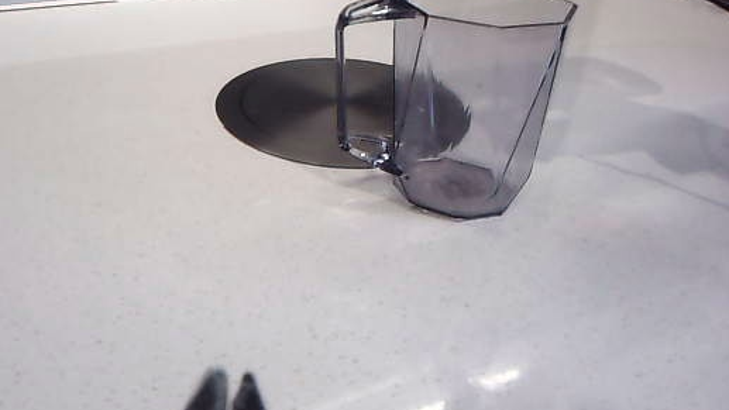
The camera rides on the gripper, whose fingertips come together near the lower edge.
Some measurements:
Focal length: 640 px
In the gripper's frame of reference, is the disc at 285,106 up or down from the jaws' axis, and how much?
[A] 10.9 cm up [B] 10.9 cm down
B
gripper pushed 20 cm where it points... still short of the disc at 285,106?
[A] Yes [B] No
A
